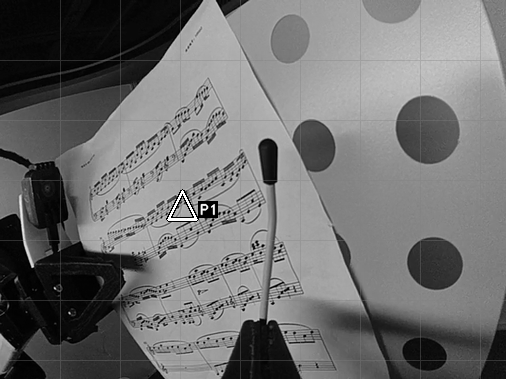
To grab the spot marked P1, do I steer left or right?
Should be left.

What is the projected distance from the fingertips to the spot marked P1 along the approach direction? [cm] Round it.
7 centimeters in the pointing direction.

